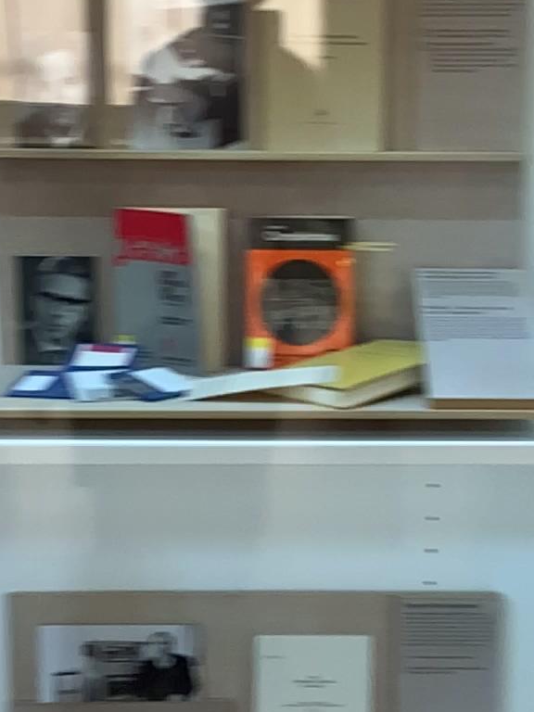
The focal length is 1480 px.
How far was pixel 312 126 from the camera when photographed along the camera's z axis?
6.38ft

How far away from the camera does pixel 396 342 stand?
6.31 ft

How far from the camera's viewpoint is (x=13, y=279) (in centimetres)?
199

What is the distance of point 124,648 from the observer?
2.14m

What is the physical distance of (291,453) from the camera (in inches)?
75.7

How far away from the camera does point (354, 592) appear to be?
2116mm

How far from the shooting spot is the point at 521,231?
1983 millimetres
